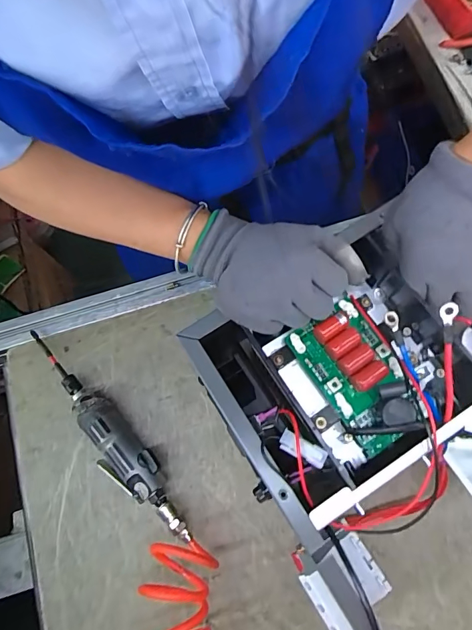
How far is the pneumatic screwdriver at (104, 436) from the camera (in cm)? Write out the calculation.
Edges: (30, 332), (190, 542)
True size parallel to the image plane ≈ 32.5 cm
Size in the image = √((190 - 30)² + (542 - 332)²) = 264 px
Focal length ≈ 400 px
Distance = focal length × true size / size in the image = 400 × 32.5 / 264 = 49.2 cm
